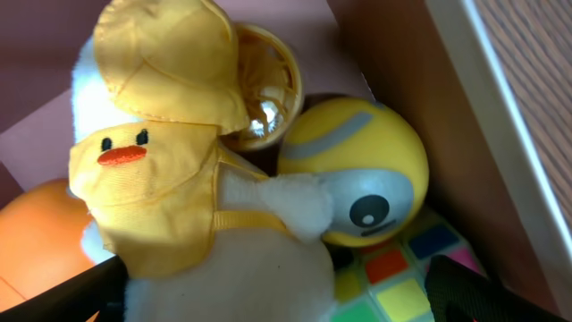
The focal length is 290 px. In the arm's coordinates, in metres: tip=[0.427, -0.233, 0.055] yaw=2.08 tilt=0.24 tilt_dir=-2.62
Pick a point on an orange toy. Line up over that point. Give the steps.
Orange toy: at (45, 219)
Spot straight below the gripper: (284, 264)
Error right in the image ≈ -0.087 m
Error up in the image ≈ 0.011 m
Image right, in the arm's axes = (cos(yaw), sin(yaw)) = (cos(2.08), sin(2.08)) = (-0.487, 0.873)
Image up, in the arm's axes = (-sin(yaw), cos(yaw)) = (-0.873, -0.487)
Move = error right × image right + error up × image up = -0.087 × (-0.487, 0.873) + 0.011 × (-0.873, -0.487) = (0.033, -0.081) m
Goal = tip + move = (0.427, -0.233) + (0.033, -0.081) = (0.460, -0.314) m
Distance to move = √(0.033² + (-0.081)²) = 0.087 m
Lined up before the move (within 0.02 m)? 0.087 ≥ 0.02, so no
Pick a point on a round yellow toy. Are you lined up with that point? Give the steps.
Round yellow toy: at (352, 142)
Spot straight below the gripper: (284, 264)
Error right in the image ≈ 0.023 m
Error up in the image ≈ 0.039 m
Image right, in the arm's axes = (cos(yaw), sin(yaw)) = (cos(2.08), sin(2.08)) = (-0.487, 0.873)
Image up, in the arm's axes = (-sin(yaw), cos(yaw)) = (-0.873, -0.487)
Move = error right × image right + error up × image up = 0.023 × (-0.487, 0.873) + 0.039 × (-0.873, -0.487) = (-0.045, 0.001) m
Goal = tip + move = (0.427, -0.233) + (-0.045, 0.001) = (0.382, -0.232) m
Distance to move = √((-0.045)² + 0.001²) = 0.045 m
Lined up (within 0.02 m)? 0.045 ≥ 0.02, so no
